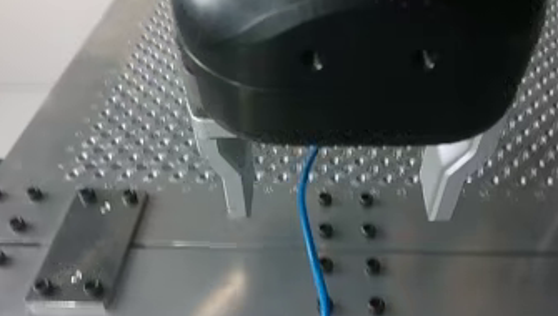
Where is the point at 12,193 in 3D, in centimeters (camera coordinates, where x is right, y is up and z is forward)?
(-19.6, -2.7, 38.3)

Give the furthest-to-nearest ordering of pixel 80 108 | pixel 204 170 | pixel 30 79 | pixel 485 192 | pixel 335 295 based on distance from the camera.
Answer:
pixel 30 79, pixel 80 108, pixel 204 170, pixel 485 192, pixel 335 295

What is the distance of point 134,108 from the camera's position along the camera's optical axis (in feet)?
1.515

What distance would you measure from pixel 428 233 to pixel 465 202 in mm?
44

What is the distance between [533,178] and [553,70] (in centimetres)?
17.2

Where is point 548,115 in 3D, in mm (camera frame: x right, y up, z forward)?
(235, 37, 435)

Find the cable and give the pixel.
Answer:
(310, 241)

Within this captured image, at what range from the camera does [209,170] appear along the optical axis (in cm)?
39.6

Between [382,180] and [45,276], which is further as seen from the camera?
[382,180]

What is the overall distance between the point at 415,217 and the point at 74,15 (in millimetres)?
1459

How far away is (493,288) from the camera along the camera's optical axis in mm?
303

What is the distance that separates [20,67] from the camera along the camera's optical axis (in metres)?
1.681

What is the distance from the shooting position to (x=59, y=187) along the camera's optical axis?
0.387m

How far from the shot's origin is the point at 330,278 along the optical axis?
313 mm

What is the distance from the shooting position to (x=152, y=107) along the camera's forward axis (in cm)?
46.4

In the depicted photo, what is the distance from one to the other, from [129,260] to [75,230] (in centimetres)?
4.6

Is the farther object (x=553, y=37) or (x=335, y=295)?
(x=553, y=37)

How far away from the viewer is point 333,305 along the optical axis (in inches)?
11.74
